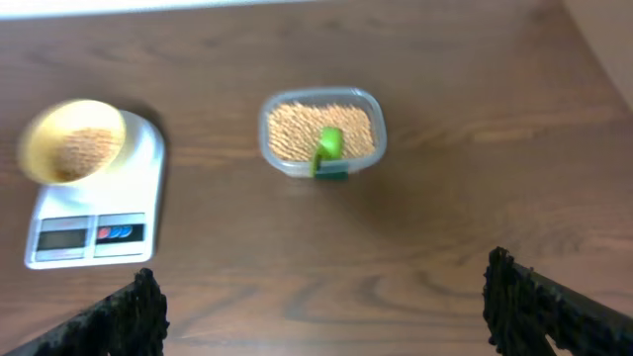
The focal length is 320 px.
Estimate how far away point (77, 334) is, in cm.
6.5
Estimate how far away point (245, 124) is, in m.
0.503
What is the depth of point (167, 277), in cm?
40.8
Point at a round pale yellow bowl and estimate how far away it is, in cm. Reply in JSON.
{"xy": [75, 115], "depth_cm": 42.6}
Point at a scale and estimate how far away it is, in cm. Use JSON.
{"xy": [93, 222], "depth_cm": 41.6}
